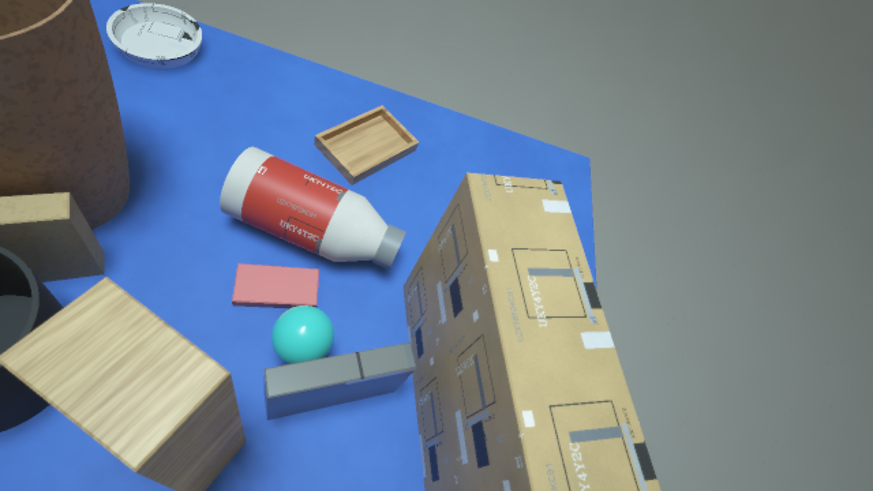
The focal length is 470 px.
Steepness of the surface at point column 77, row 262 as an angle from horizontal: 90 degrees
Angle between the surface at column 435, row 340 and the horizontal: 90 degrees
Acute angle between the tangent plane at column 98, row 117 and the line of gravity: 3 degrees
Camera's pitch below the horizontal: 55 degrees
